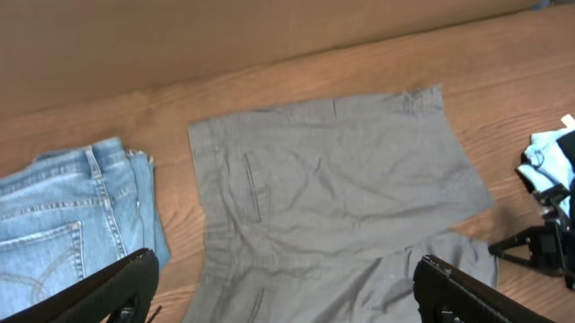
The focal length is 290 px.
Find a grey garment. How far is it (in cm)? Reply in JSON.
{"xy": [338, 178], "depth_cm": 54.9}
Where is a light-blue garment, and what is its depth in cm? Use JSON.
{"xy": [78, 213], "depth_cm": 42.8}
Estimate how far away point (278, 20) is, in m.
0.49
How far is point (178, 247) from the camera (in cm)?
48.3
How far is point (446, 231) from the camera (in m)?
0.54
